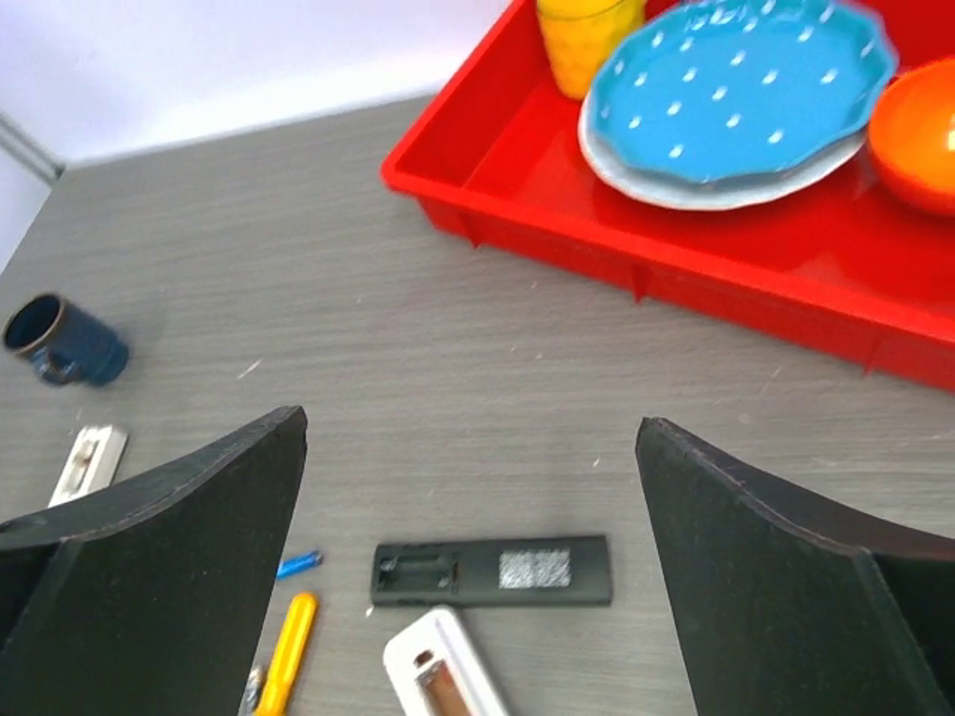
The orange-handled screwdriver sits 35.4 centimetres from the camera.
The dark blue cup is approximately 6.6 centimetres in width.
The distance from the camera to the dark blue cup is 49.7 centimetres.
